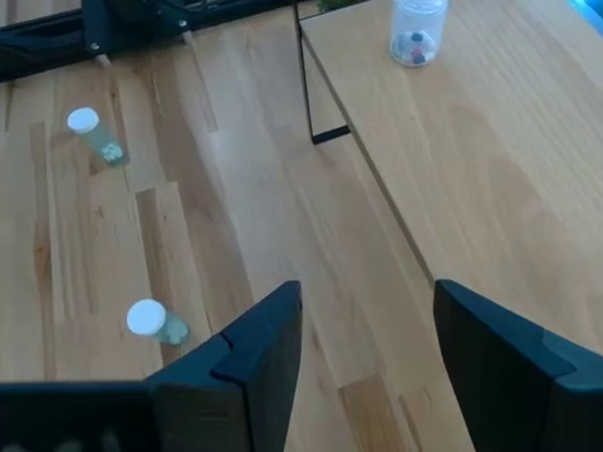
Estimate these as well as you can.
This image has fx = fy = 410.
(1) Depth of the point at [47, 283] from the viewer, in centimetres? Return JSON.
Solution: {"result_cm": 39.9}
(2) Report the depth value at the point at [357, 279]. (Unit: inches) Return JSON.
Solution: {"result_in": 14.6}
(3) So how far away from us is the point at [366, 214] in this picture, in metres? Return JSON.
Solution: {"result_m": 0.398}
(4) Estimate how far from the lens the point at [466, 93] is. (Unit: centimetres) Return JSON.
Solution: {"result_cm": 26.6}
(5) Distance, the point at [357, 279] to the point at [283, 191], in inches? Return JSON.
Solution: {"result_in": 4.7}
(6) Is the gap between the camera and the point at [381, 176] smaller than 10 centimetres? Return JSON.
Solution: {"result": false}
